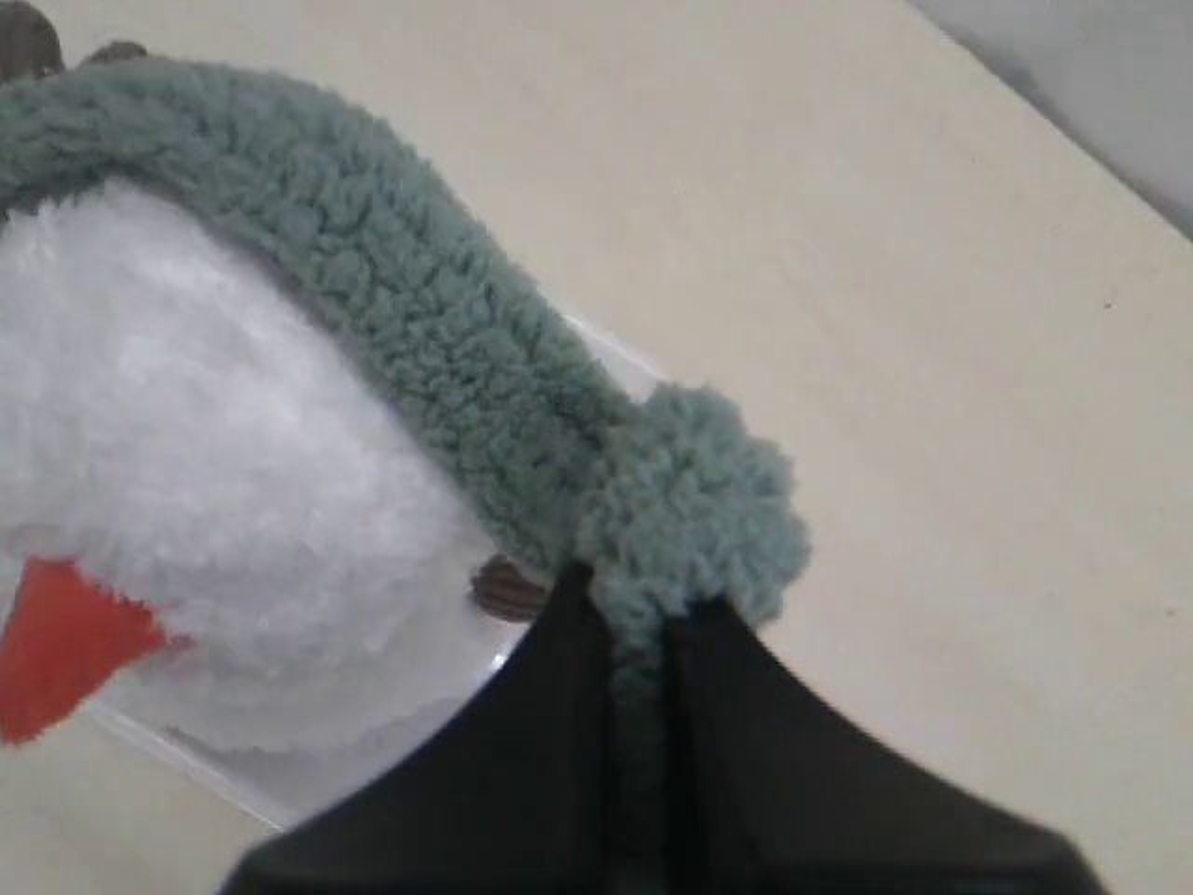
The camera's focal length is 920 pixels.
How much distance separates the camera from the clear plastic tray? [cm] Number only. 28.3
